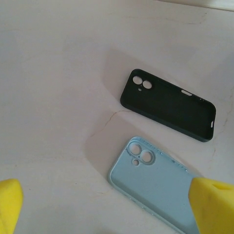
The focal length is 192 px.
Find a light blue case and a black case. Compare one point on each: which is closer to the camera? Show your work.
Light blue case: pixel (155, 181), depth ~ 24.3 cm
Black case: pixel (167, 104), depth ~ 30.1 cm
Comparison: 24.3 < 30.1
Answer: light blue case
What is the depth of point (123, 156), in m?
0.25
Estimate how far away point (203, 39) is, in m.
0.40
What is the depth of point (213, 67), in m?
0.37
